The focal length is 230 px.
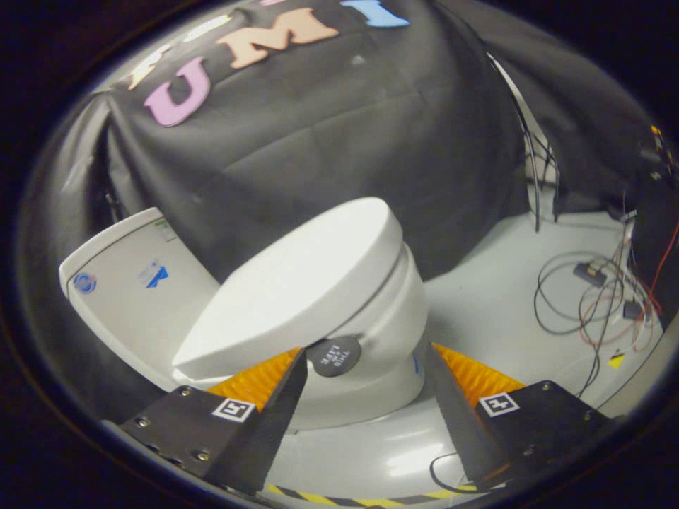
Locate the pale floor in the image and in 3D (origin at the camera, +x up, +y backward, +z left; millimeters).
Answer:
(495, 297), at (-149, -587, -477)

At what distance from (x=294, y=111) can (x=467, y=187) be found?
0.633m

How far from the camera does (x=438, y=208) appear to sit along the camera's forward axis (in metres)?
0.710

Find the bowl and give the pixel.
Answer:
(389, 332)

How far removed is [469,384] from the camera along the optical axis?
0.273 feet

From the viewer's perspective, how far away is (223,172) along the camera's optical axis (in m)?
0.675

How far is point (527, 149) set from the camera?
670 mm

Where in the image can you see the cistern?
(134, 297)

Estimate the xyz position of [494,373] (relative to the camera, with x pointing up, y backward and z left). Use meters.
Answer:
(-0.072, -0.085, -0.079)

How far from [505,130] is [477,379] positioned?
0.954 meters

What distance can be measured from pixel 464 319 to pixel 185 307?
2.387 feet

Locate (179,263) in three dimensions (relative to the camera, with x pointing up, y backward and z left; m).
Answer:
(-0.019, -0.477, 0.401)

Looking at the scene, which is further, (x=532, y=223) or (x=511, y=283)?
(x=532, y=223)

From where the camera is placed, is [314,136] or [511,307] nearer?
[511,307]

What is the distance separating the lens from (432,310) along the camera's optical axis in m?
0.681

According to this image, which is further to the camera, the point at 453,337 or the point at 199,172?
the point at 199,172

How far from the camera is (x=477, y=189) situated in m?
0.674

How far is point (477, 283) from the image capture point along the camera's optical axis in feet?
2.256

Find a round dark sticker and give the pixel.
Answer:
(334, 355)

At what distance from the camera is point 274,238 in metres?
0.783

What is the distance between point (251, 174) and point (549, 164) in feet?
4.245
